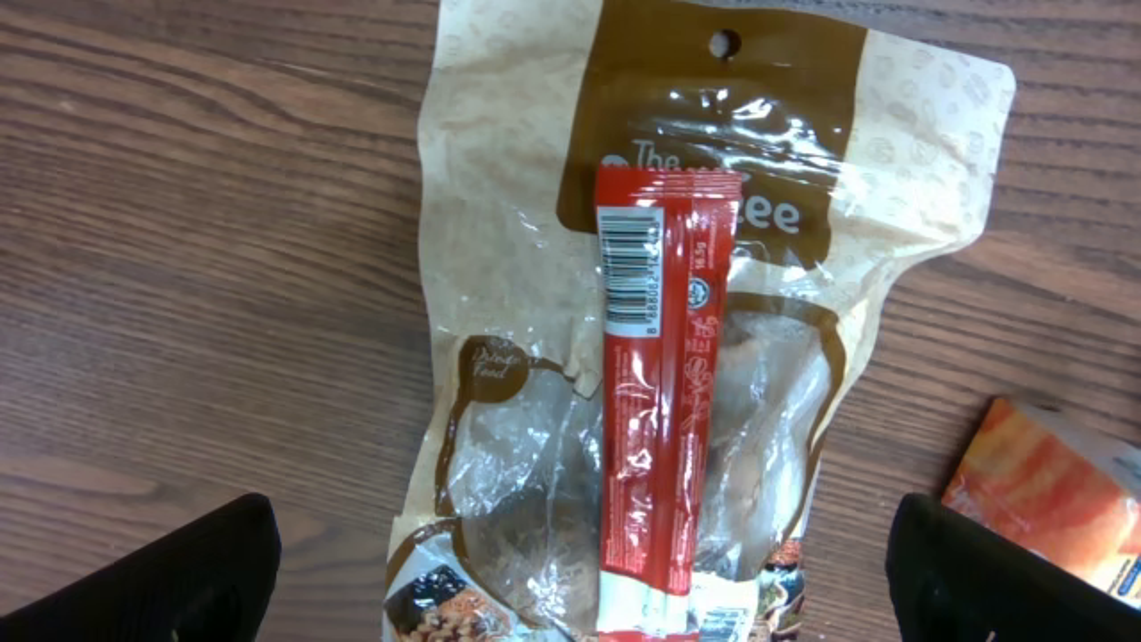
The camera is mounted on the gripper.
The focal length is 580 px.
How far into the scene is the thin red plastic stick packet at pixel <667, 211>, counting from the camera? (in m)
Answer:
0.136 meters, roughly.
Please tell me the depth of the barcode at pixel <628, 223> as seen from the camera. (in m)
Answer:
Approximately 0.138 meters.
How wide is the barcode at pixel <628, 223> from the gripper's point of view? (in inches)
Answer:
Looks like 0.5 inches.
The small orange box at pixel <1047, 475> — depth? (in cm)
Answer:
About 15.6 centimeters.
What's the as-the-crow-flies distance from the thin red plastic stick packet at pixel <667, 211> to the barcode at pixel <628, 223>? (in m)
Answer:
Approximately 0.010 meters.
